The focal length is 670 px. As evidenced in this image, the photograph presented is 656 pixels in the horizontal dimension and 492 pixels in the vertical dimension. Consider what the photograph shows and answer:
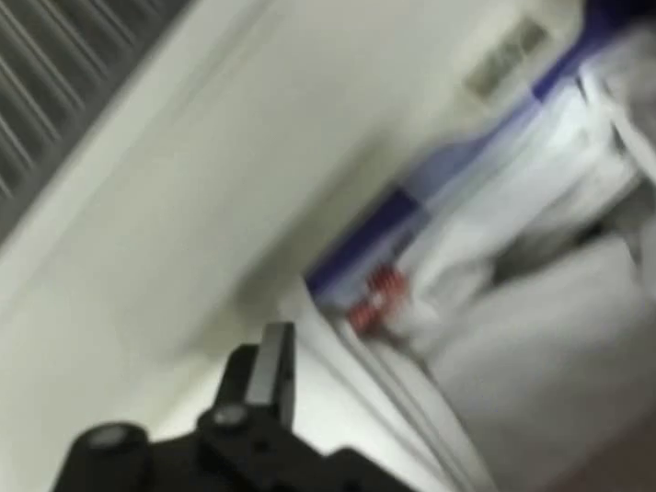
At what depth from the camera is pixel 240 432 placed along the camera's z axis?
11.0cm

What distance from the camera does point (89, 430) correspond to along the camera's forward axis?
0.356 ft

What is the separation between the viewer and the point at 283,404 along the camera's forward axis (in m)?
0.130

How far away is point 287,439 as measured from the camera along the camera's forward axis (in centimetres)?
10.9

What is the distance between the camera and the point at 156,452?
0.362ft

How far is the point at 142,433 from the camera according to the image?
109 millimetres

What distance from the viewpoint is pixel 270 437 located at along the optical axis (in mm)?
109

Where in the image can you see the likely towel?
(558, 342)

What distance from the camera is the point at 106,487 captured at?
0.314ft
